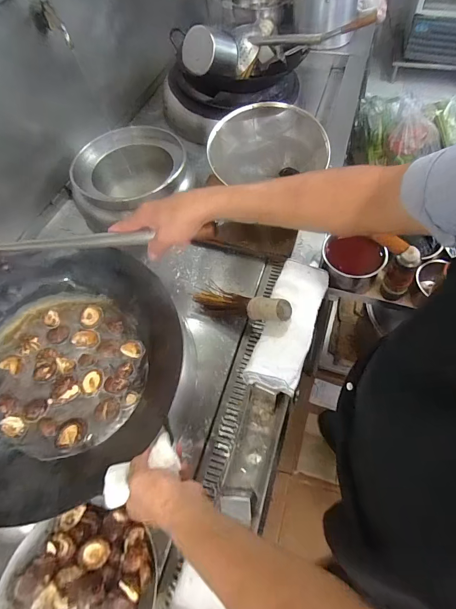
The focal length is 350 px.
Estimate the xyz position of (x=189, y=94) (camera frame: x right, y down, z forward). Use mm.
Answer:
(-138, -775, 1208)

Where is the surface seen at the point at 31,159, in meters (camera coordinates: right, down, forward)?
(-0.643, -0.487, 1.175)

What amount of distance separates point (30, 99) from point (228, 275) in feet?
2.679

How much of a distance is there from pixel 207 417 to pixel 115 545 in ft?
0.868

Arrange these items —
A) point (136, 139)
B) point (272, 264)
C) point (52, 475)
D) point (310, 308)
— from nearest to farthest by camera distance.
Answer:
point (52, 475) → point (310, 308) → point (272, 264) → point (136, 139)

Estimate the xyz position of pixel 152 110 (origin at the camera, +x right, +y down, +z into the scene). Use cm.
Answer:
(-30.9, -81.4, 139.7)

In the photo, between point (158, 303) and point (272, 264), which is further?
point (272, 264)

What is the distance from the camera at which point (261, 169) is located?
831 mm

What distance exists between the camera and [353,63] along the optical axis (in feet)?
4.467

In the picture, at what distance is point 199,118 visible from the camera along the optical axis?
1.208 meters

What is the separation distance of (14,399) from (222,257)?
0.569m

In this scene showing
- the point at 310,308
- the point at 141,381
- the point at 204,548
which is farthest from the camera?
the point at 310,308

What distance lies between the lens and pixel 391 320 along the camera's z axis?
1.249 metres

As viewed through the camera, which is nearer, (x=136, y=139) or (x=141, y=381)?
(x=141, y=381)

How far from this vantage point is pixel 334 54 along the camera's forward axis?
1.381 metres

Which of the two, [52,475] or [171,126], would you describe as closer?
[52,475]

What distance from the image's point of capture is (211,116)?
1.189 metres

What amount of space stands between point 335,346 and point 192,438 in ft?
2.856

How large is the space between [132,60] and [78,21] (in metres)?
0.221

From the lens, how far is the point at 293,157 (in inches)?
32.06

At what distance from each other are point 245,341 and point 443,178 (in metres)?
0.624

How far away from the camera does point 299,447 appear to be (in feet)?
4.816

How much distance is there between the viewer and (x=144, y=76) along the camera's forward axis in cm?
127.7
